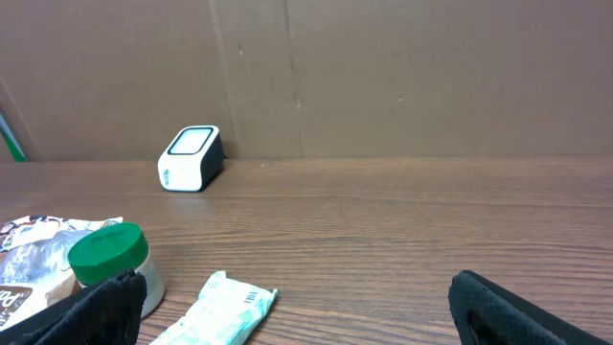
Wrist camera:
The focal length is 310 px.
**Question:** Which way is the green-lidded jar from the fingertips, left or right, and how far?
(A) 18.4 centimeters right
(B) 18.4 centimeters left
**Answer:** (B)

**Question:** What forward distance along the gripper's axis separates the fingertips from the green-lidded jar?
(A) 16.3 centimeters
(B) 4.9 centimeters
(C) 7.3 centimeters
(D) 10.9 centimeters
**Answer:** (A)

